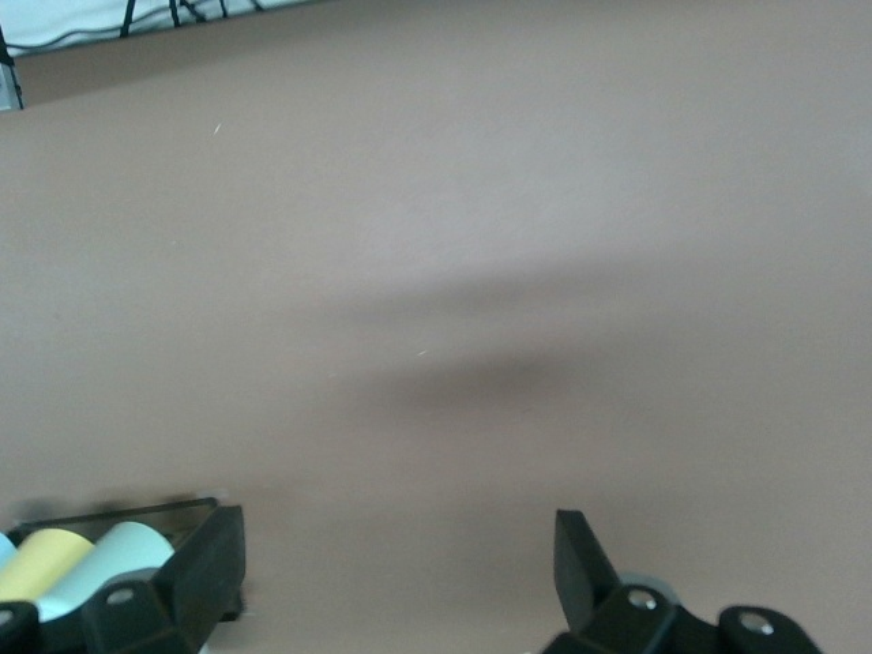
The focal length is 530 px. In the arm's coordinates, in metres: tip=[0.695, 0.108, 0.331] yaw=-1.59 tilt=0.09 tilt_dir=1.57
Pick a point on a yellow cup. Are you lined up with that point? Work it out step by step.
Yellow cup: pixel (49, 552)
Going straight down, the gripper lands at: (456, 352)
Error right in the image ≈ -0.337 m
Error up in the image ≈ -0.156 m
Image right, in the arm's axes = (cos(yaw), sin(yaw)) = (cos(-1.59), sin(-1.59)) = (-0.019, -1.000)
Image up, in the arm's axes = (-sin(yaw), cos(yaw)) = (1.000, -0.019)
Move = error right × image right + error up × image up = -0.337 × (-0.019, -1.000) + (-0.156) × (1.000, -0.019) = (-0.150, 0.340) m
Goal = tip + move = (0.695, 0.108) + (-0.150, 0.340) = (0.545, 0.448) m
Distance to move = √((-0.150)² + 0.340²) = 0.372 m
Lined up (within 0.02 m)? 0.372 ≥ 0.02, so no
